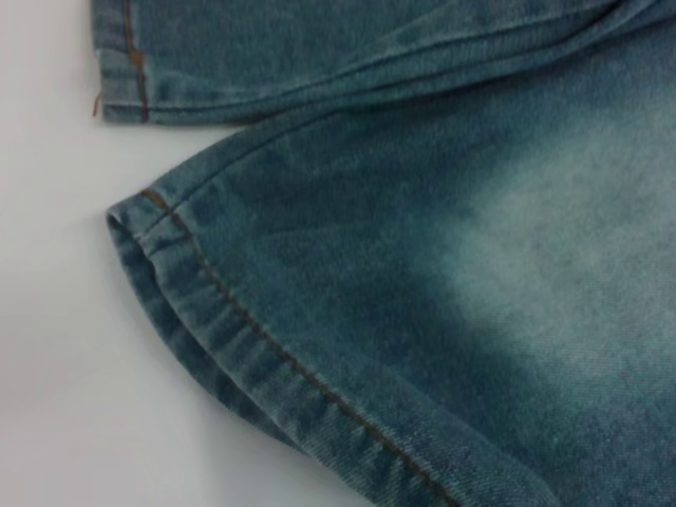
depth of pixel (118, 36) ... 23.9 centimeters
line length pixel (109, 164) to pixel (244, 380) ... 9.4 centimeters
measured distance pixel (457, 245) to pixel (187, 149) ... 10.4 centimeters
pixel (187, 149) distance to camera ... 23.7 centimeters
